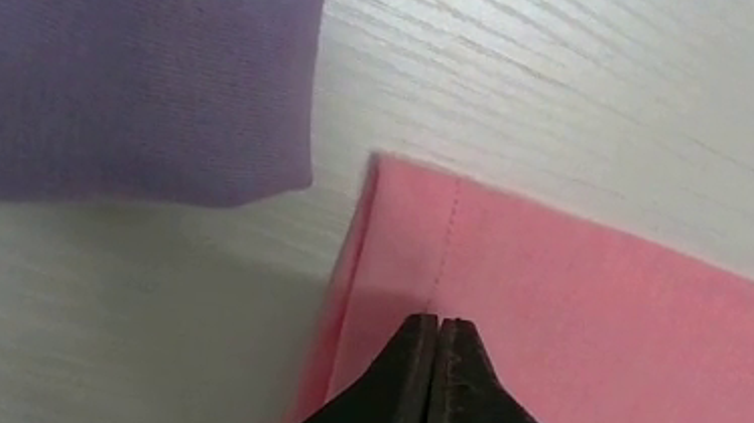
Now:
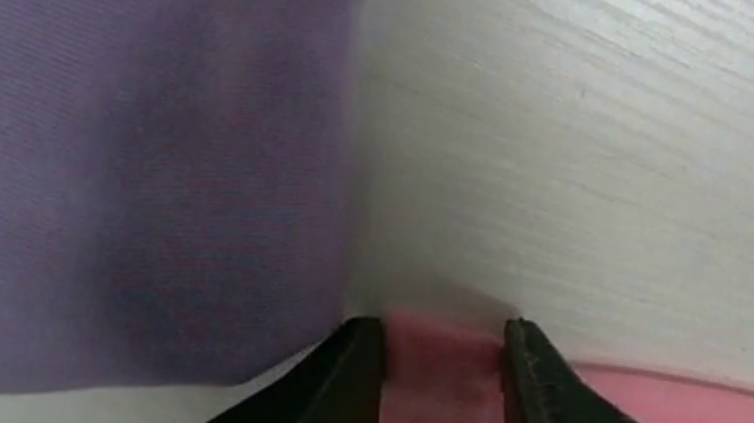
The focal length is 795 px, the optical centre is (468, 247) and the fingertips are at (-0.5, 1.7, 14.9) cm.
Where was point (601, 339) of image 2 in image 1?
[543, 200]
